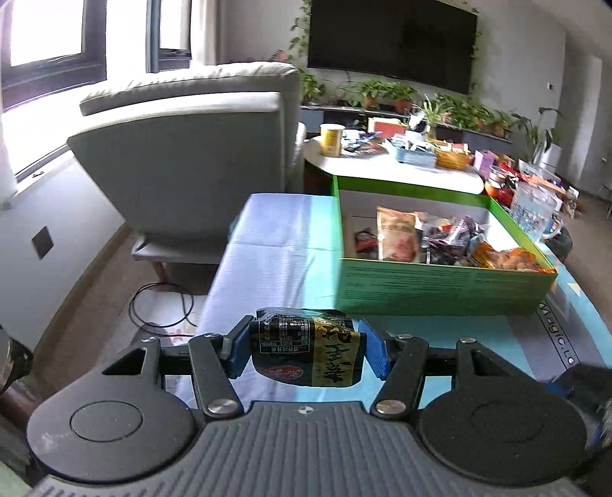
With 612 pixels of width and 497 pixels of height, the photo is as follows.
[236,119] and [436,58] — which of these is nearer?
[236,119]

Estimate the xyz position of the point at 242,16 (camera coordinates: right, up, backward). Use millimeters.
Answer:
(-559, 2110, -1812)

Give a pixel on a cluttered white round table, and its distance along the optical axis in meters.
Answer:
(383, 168), 0.942 meters

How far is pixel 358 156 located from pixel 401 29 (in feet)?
6.344

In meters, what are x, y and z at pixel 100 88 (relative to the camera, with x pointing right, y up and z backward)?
(-0.509, 0.415, -0.478)

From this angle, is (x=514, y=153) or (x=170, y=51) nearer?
(x=170, y=51)

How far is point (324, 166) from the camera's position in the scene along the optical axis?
93.1 centimetres

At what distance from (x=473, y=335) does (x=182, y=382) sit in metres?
0.292

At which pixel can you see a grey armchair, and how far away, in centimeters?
[191, 153], 57.7 centimeters

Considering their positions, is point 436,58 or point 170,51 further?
point 436,58

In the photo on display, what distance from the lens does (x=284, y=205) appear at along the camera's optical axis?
1.552ft

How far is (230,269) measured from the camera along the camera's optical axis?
33.4 centimetres

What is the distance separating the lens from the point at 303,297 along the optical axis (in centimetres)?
30.5

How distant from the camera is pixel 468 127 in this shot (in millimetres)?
2211

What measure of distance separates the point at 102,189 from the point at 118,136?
0.240 m

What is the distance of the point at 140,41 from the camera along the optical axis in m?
1.171

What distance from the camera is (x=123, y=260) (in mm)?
1124

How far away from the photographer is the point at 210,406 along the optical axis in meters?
0.060

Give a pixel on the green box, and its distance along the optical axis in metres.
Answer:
[440,283], 0.259 metres

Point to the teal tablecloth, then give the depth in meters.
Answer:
(275,245), 0.380 meters

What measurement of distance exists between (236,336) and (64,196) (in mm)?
1114

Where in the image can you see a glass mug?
(532, 210)

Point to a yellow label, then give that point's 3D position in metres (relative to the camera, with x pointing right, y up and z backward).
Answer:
(336, 353), at (0.014, -0.045, -0.128)
